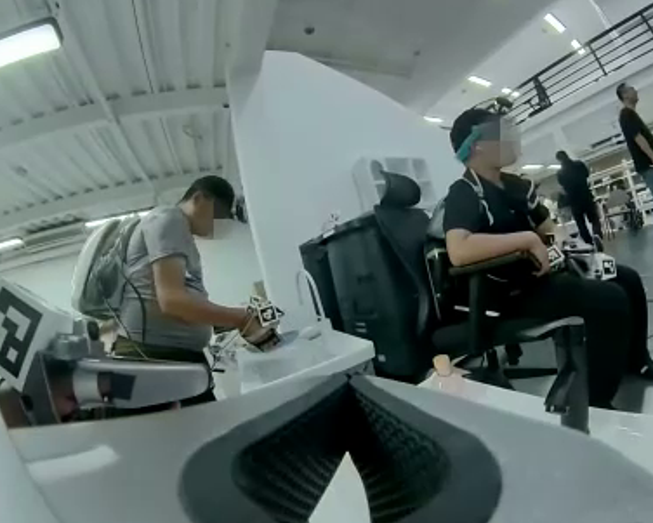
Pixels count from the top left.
Please tell me the depth of the bottle seen at (443,370) as seen from the camera. Answer in centimeters.
Answer: Approx. 44 cm
Range to pixel (186,145)? Answer in centimeters.
Answer: Approx. 269 cm
For pixel (483,54) and pixel (202,113), which is farther from the camera?
Answer: Pixel (483,54)
Estimate the camera's range to pixel (296,158). Answer in centimeters.
Answer: Approx. 245 cm
